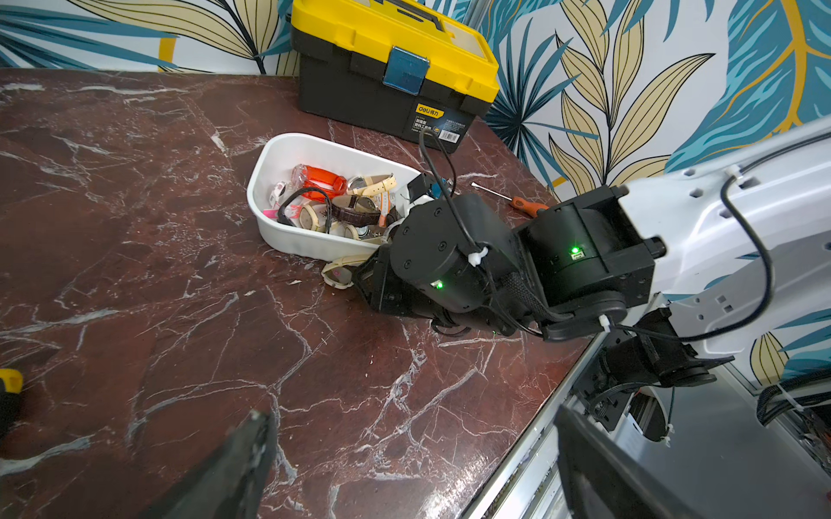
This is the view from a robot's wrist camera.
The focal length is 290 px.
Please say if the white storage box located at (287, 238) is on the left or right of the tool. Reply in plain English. For the white storage box located at (287, 238), it's left.
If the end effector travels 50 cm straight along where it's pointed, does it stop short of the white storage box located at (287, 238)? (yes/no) no
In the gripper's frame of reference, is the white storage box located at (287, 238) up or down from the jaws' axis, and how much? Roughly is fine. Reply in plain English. The TCP, moving up or down in the gripper's own frame to center on the white storage box located at (287, 238), needs to go 4 cm down.
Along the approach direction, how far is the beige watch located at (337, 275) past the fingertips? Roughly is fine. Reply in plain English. Still 27 cm.
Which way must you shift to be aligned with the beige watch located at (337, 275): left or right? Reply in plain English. Confirmed: left.
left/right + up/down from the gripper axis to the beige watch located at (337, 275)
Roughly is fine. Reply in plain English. To line the gripper up with the beige watch located at (337, 275) in its own frame, it should move 10 cm left and 10 cm down.
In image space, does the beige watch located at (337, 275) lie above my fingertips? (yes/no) Yes.
